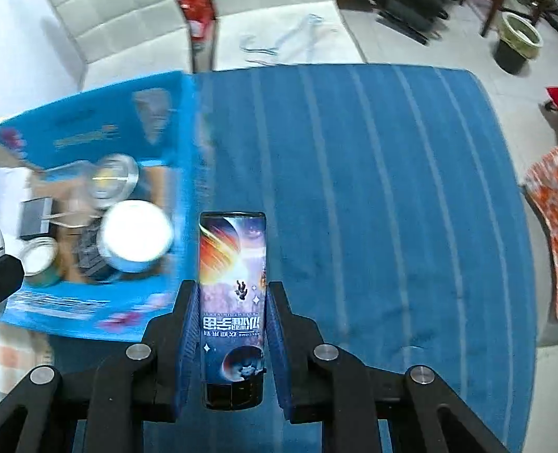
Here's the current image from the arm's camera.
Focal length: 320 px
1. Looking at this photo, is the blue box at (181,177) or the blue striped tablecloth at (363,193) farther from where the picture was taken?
The blue striped tablecloth, it's more distant.
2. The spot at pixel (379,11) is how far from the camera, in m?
I'd estimate 1.363 m.
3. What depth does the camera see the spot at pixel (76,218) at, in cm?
Estimated at 35.7 cm.
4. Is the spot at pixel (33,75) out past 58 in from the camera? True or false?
False
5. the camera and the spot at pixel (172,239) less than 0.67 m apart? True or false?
True
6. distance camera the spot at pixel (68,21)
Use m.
0.719 m from the camera.
